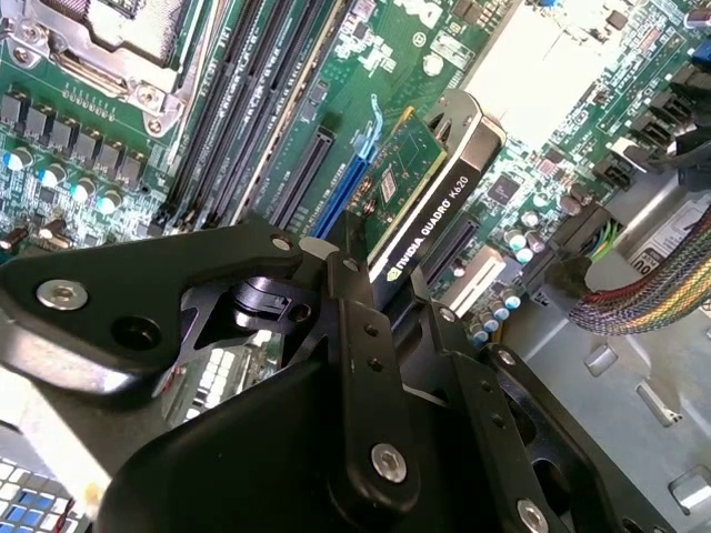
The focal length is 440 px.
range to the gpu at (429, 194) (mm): 124
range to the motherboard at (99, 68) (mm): 179
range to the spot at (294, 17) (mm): 173
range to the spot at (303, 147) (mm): 200
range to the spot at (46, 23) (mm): 171
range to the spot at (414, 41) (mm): 179
